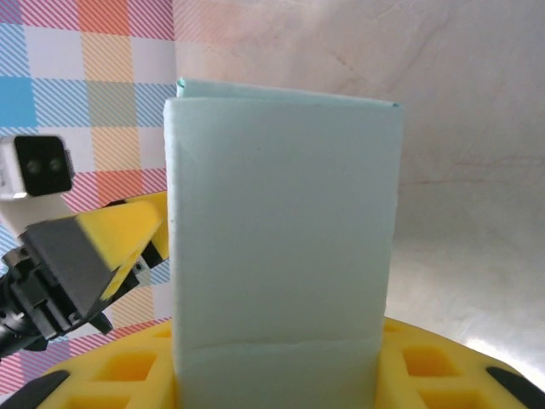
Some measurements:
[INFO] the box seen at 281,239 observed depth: 6.1 centimetres
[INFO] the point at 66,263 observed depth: 18.0 centimetres
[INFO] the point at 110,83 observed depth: 65.3 centimetres
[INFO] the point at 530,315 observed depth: 11.2 centimetres
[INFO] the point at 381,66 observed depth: 16.2 centimetres
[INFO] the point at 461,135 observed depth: 12.9 centimetres
